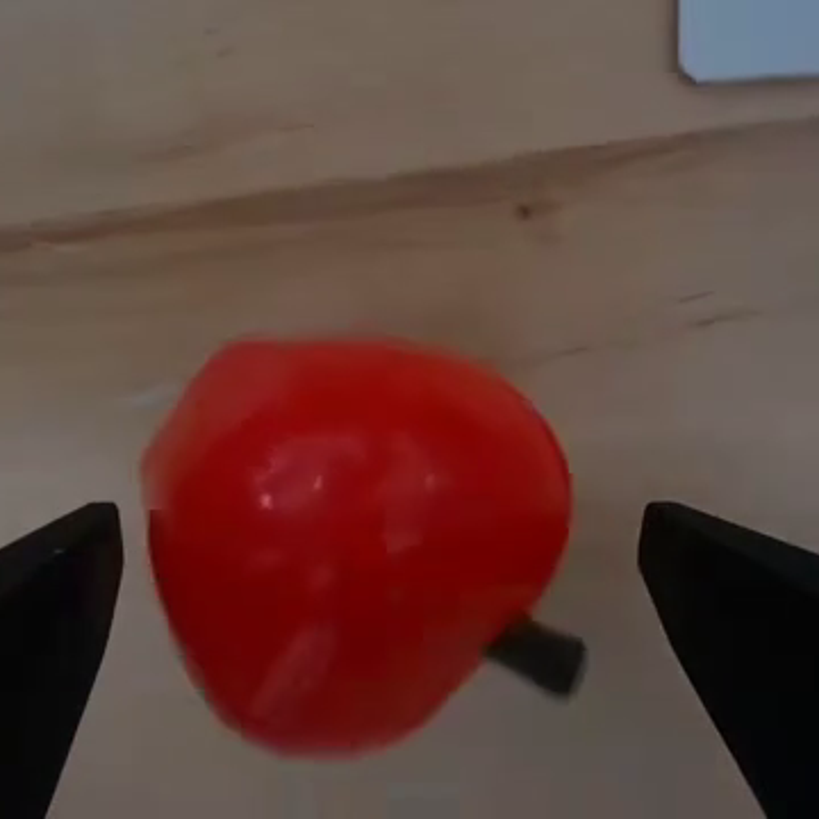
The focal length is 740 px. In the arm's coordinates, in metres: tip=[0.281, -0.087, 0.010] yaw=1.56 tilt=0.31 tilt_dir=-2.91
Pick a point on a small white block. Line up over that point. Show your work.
Small white block: at (747, 37)
Where the gripper would land: (387, 545)
Error right in the picture ≈ 0.059 m
Error up in the picture ≈ 0.080 m
Picture right, in the arm's axes = (cos(yaw), sin(yaw)) = (cos(1.56), sin(1.56)) = (0.011, 1.000)
Picture up, in the arm's axes = (-sin(yaw), cos(yaw)) = (-1.000, 0.011)
Move = error right * picture right + error up * picture up = 0.059 * (0.011, 1.000) + 0.080 * (-1.000, 0.011) = (-0.079, 0.060) m
Goal = tip + move = (0.281, -0.087) + (-0.079, 0.060) = (0.202, -0.027) m
Length of the move = sqrt((-0.079)^2 + 0.060^2) = 0.099 m
Lined up before moving (within 0.02 m)? 0.099 >= 0.02, so no
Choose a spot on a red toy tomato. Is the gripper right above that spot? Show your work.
Red toy tomato: at (356, 481)
Where the gripper would land: (387, 545)
Error right in the picture ≈ -0.003 m
Error up in the picture ≈ 0.013 m
Picture right, in the arm's axes = (cos(yaw), sin(yaw)) = (cos(1.56), sin(1.56)) = (0.011, 1.000)
Picture up, in the arm's axes = (-sin(yaw), cos(yaw)) = (-1.000, 0.011)
Move = error right * picture right + error up * picture up = -0.003 * (0.011, 1.000) + 0.013 * (-1.000, 0.011) = (-0.013, -0.003) m
Goal = tip + move = (0.281, -0.087) + (-0.013, -0.003) = (0.268, -0.090) m
Length of the move = sqrt((-0.013)^2 + (-0.003)^2) = 0.013 m
Lined up (within 0.02 m)? 0.013 < 0.02, so yes
